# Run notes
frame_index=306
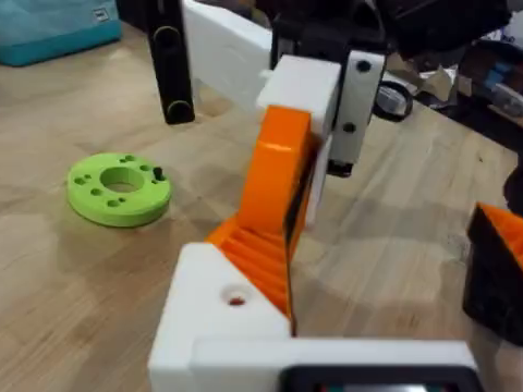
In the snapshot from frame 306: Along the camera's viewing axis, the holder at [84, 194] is 34.6cm out.
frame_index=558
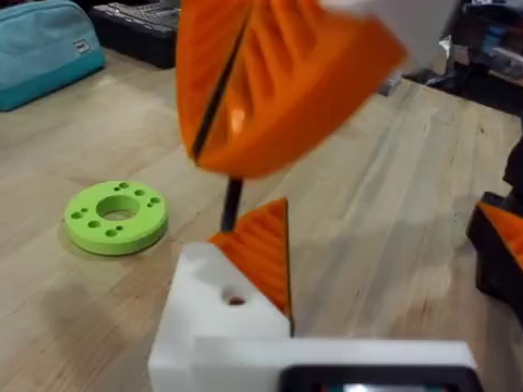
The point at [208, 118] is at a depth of 10.7cm.
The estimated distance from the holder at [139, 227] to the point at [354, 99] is 30.6cm.
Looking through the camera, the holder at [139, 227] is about 36.3cm away.
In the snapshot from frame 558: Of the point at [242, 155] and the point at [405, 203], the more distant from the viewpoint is the point at [405, 203].
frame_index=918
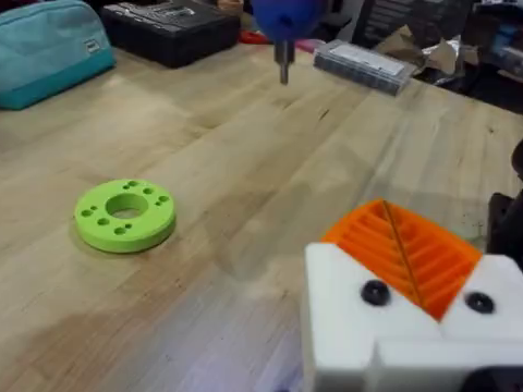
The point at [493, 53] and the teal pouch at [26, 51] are 179.0cm apart.
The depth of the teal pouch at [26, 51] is 52.2cm.
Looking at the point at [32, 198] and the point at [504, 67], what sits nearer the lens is the point at [32, 198].
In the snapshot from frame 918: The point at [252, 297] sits 34.3cm from the camera.
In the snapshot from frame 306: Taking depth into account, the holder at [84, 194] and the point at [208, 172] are 14.2cm apart.
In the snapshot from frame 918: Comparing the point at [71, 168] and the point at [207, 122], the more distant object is the point at [207, 122].
